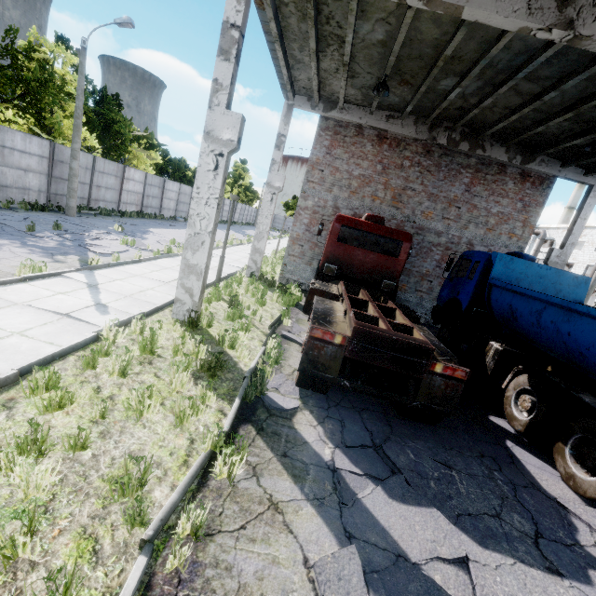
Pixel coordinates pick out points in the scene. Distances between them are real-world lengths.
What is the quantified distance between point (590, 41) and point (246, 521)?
960 cm

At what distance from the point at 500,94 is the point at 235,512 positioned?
42.2 feet

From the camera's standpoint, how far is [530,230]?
13391 mm

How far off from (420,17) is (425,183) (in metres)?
7.13

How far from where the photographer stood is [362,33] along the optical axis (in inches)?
311

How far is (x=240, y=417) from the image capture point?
4570 mm

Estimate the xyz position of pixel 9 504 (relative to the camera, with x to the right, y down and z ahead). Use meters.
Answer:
(-2.58, 1.84, 2.66)

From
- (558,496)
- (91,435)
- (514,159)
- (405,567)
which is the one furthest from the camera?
(514,159)

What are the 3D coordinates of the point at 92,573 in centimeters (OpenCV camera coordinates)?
(-163, 218, 236)

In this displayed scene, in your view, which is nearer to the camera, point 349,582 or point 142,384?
point 349,582

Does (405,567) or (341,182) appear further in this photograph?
(341,182)

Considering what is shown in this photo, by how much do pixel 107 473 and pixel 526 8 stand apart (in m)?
9.77

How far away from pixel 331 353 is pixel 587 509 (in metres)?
4.54

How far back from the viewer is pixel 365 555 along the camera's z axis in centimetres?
306

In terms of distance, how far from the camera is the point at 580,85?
7.92 meters

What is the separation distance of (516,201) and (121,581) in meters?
16.8

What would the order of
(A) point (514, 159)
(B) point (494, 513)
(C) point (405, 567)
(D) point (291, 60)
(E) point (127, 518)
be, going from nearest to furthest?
(E) point (127, 518) < (C) point (405, 567) < (B) point (494, 513) < (D) point (291, 60) < (A) point (514, 159)

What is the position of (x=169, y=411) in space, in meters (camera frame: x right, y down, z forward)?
(-1.86, 1.63, 4.30)

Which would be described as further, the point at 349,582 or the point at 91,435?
the point at 91,435

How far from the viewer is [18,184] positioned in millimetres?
15531

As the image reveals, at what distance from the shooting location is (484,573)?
3150 mm

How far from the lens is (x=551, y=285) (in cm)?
881

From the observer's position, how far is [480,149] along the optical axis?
12203 mm
